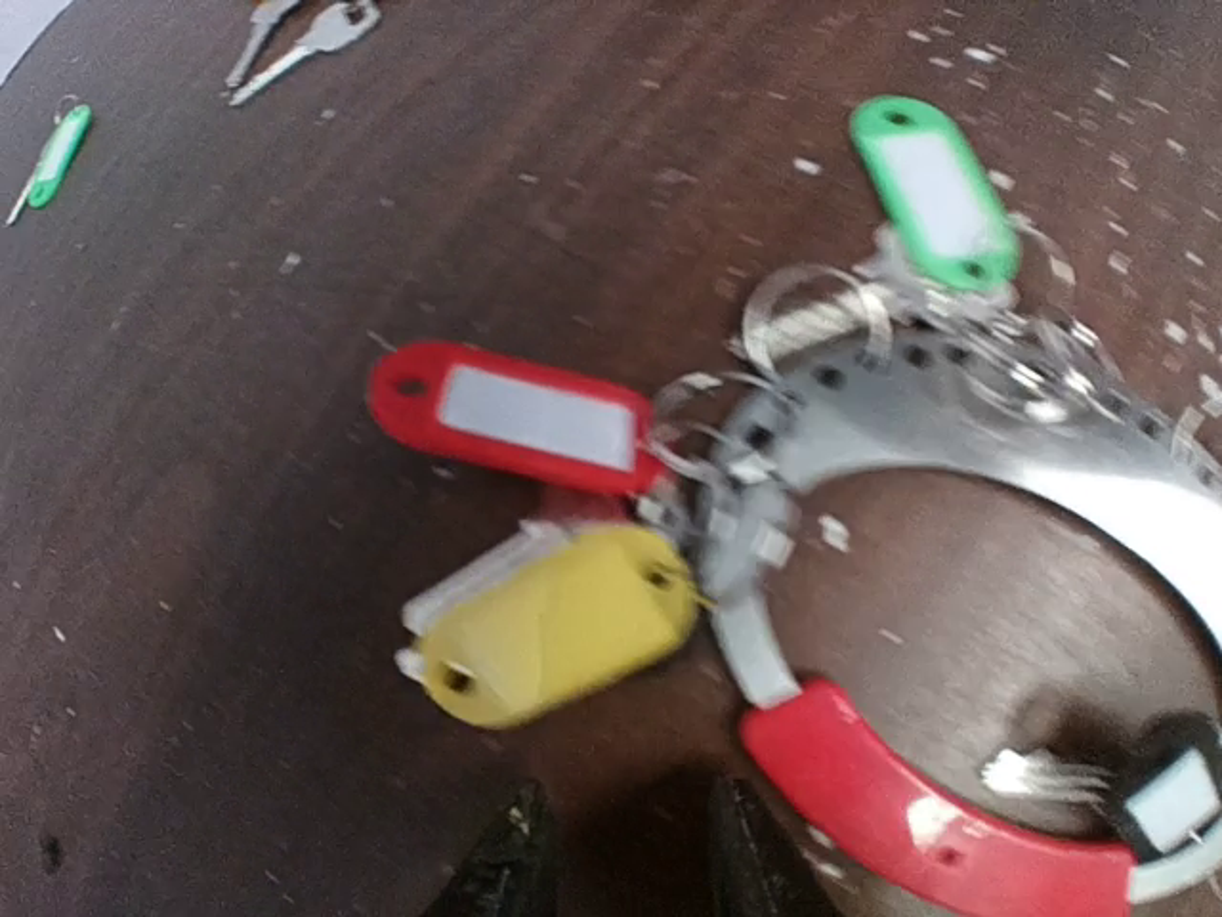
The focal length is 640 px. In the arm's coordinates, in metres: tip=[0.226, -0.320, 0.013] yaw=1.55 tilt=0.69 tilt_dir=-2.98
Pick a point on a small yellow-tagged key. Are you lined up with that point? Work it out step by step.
Small yellow-tagged key: at (592, 612)
Where the gripper would land, going straight down: (639, 800)
Gap right in the image ≈ -0.006 m
Gap up in the image ≈ 0.031 m
Image right, in the arm's axes = (cos(yaw), sin(yaw)) = (cos(1.55), sin(1.55)) = (0.021, 1.000)
Image up, in the arm's axes = (-sin(yaw), cos(yaw)) = (-1.000, 0.021)
Move = gap right × image right + gap up × image up = -0.006 × (0.021, 1.000) + 0.031 × (-1.000, 0.021) = (-0.031, -0.005) m
Goal = tip + move = (0.226, -0.320) + (-0.031, -0.005) = (0.195, -0.325) m
Length of the move = √((-0.031)² + (-0.005)²) = 0.031 m
Lined up (within 0.02 m)? 0.031 ≥ 0.02, so no
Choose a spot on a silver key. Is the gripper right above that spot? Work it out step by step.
Silver key: at (340, 23)
Where the gripper would land, going straight down: (639, 800)
Gap right in the image ≈ -0.088 m
Gap up in the image ≈ 0.198 m
Image right, in the arm's axes = (cos(yaw), sin(yaw)) = (cos(1.55), sin(1.55)) = (0.021, 1.000)
Image up, in the arm's axes = (-sin(yaw), cos(yaw)) = (-1.000, 0.021)
Move = gap right × image right + gap up × image up = -0.088 × (0.021, 1.000) + 0.198 × (-1.000, 0.021) = (-0.200, -0.084) m
Goal = tip + move = (0.226, -0.320) + (-0.200, -0.084) = (0.026, -0.404) m
Length of the move = √((-0.200)² + (-0.084)²) = 0.217 m
Lined up (within 0.02 m)? 0.217 ≥ 0.02, so no
